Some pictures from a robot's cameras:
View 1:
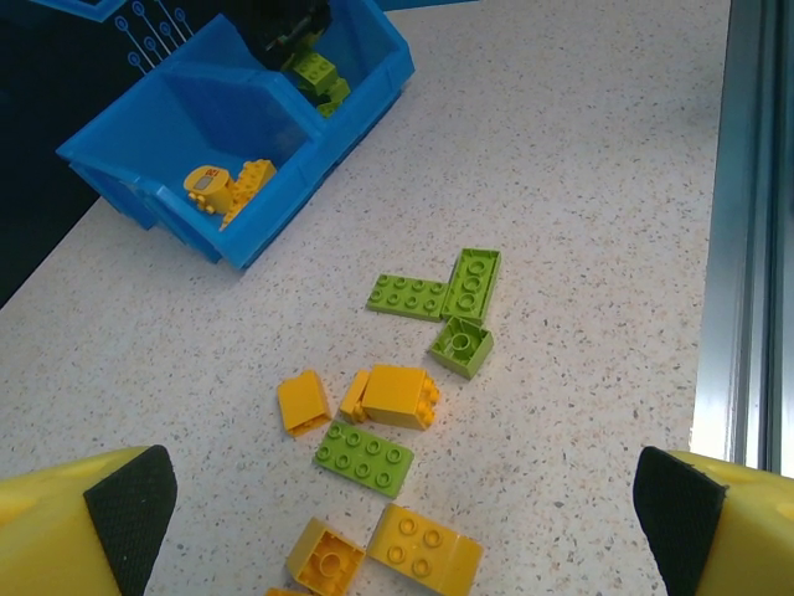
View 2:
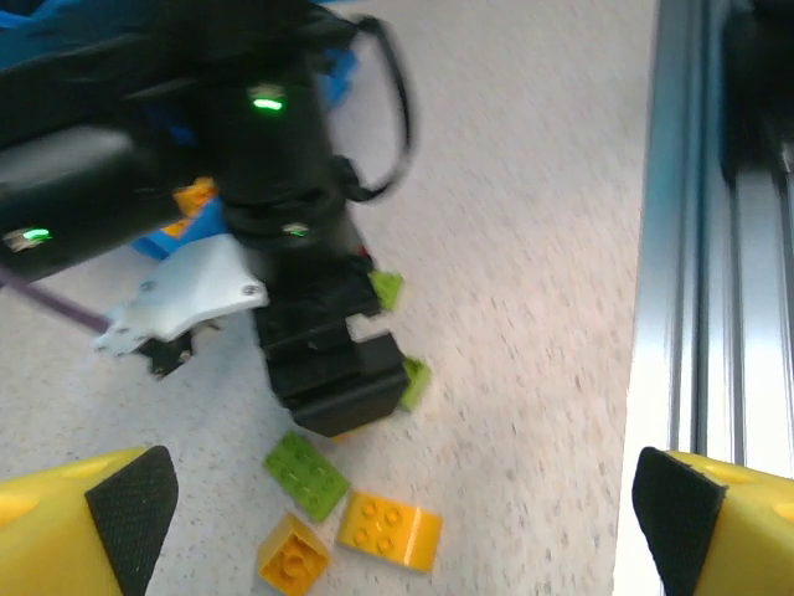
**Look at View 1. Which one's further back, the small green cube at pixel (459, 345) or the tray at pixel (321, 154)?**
the tray

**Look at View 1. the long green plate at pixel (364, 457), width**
0.032 m

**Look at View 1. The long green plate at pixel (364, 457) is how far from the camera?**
0.321 m

